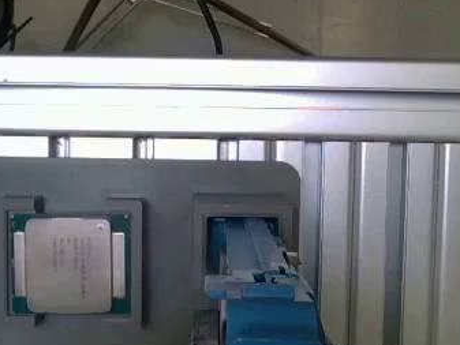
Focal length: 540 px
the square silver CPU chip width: 37 mm.
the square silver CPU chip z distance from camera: 232 mm.
